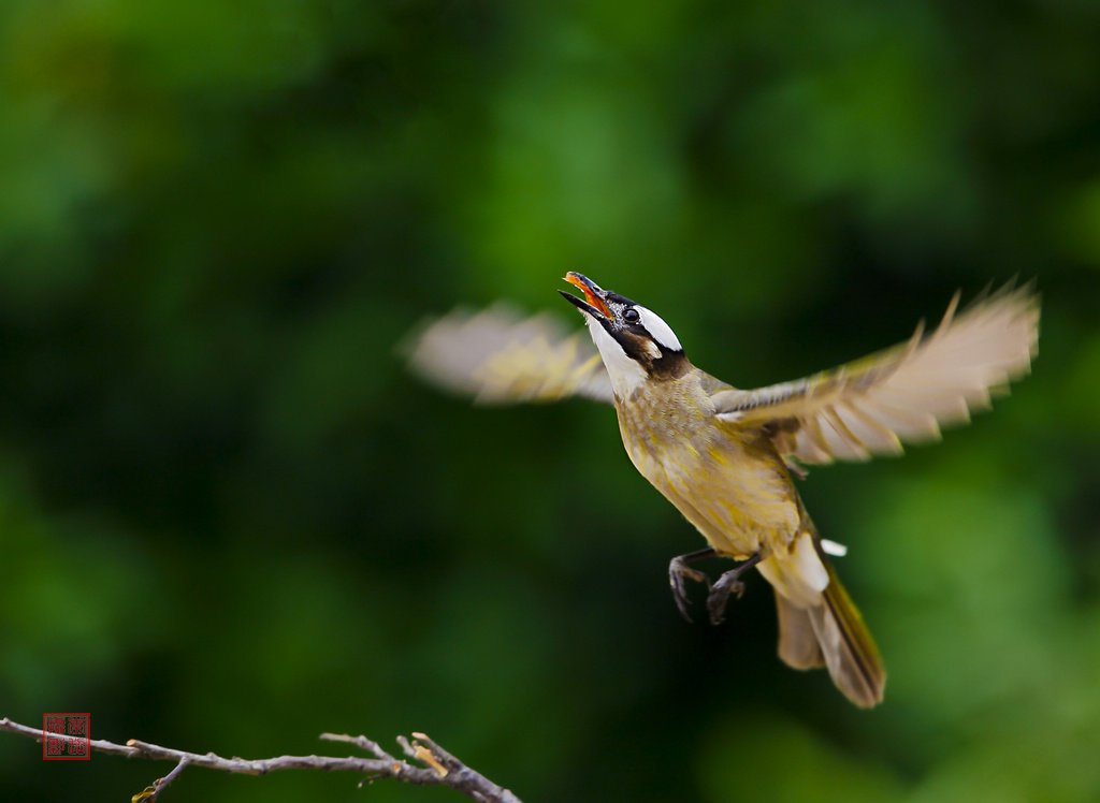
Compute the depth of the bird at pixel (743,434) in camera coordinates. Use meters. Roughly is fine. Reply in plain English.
It's roughly 0.59 meters from the lens.
